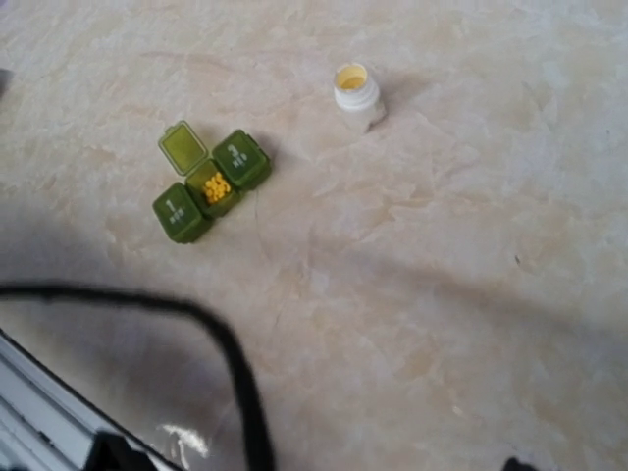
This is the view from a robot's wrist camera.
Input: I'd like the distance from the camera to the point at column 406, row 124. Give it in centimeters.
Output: 33.5 cm
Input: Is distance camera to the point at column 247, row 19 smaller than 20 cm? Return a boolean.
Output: false
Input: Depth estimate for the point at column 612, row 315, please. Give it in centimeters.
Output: 24.6 cm
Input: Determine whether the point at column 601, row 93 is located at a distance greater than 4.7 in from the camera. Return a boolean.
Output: true
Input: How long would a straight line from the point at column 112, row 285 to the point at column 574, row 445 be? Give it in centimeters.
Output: 33.6 cm
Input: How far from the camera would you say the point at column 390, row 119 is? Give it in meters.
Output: 0.342 m
